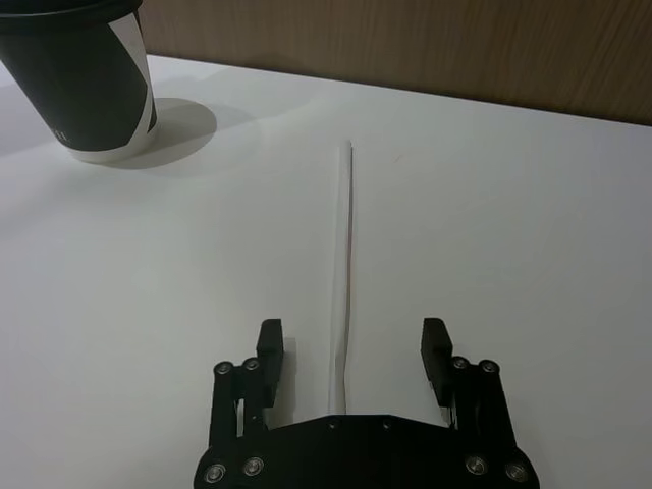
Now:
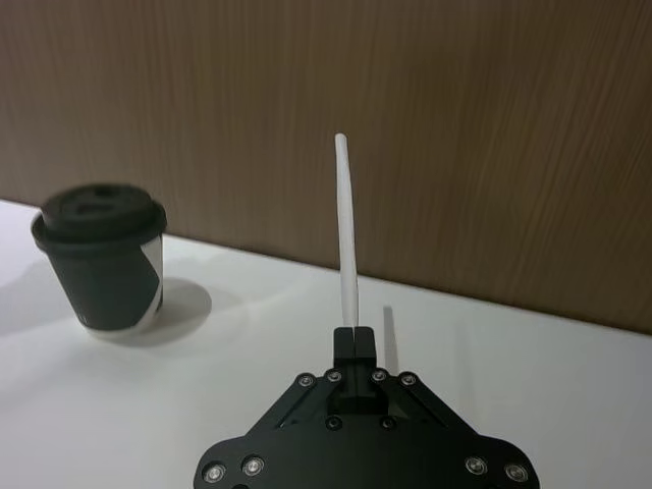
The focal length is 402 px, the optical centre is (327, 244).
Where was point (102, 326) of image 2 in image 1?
[85, 145]
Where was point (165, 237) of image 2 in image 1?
[152, 55]
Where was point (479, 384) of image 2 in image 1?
[542, 197]
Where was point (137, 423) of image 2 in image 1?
[142, 244]
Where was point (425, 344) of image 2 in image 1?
[475, 158]
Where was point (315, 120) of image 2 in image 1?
out of view
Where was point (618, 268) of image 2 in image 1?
out of view
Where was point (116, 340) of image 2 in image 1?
[105, 163]
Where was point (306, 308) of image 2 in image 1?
[329, 123]
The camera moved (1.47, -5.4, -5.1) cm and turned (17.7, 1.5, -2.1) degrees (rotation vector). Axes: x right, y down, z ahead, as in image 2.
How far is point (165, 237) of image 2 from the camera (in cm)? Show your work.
Same point in image 1: (152, 55)
Lens distortion: small
Without the rotation = (152, 55) rotated by (-17.7, -1.5, 2.1) degrees = (160, 184)
Disparity in y = 184 − 237 = -53 px
Pixels from centre = 184 − 244 = -60 px
Depth = (focal length × move down − pixels from centre × move ahead) ÷ disparity = (402 × (-5.4) − (-60) × (-5.1)) ÷ (-53) = (-2170.8 − 306) ÷ (-53) = -2476.8 ÷ (-53) = 46.7 cm
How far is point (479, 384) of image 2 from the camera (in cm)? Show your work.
Same point in image 1: (542, 197)
Lens distortion: small
Without the rotation = (542, 197) rotated by (-17.7, -1.5, 2.1) degrees = (531, 330)
Disparity in y = 330 − 384 = -54 px
Pixels from centre = 330 − 244 = 86 px
Depth = (focal length × move down − pixels from centre × move ahead) ÷ disparity = (402 × (-5.4) − 86 × (-5.1)) ÷ (-54) = (-2170.8 − (-438.6)) ÷ (-54) = -1732.2 ÷ (-54) = 32.1 cm
